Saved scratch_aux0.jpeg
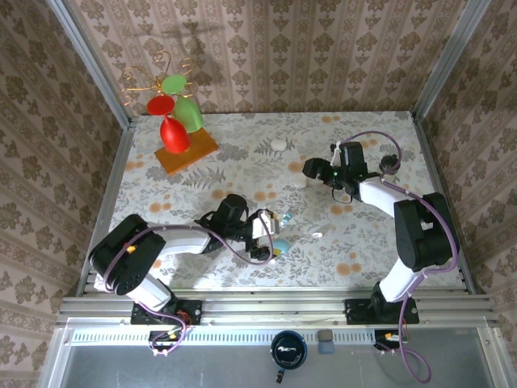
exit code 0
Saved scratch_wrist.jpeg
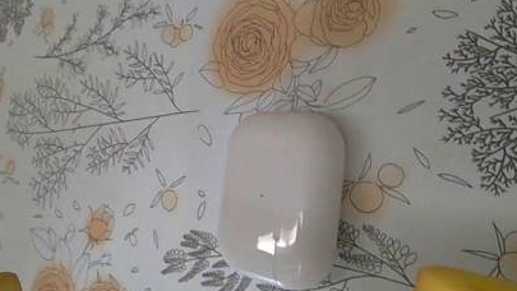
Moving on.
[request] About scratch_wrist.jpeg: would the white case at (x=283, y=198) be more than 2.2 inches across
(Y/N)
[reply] N
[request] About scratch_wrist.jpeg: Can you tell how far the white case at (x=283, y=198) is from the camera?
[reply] 6.4 inches
